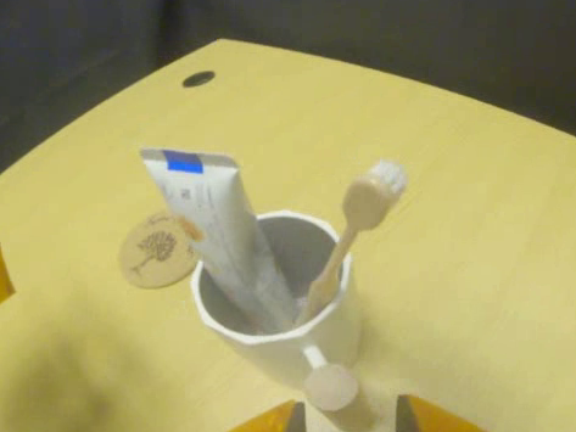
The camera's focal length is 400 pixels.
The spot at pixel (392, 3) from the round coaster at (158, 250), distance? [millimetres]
515

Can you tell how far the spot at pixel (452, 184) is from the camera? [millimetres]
335

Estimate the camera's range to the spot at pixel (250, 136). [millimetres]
469

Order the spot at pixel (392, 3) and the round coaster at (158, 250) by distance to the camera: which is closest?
round coaster at (158, 250)

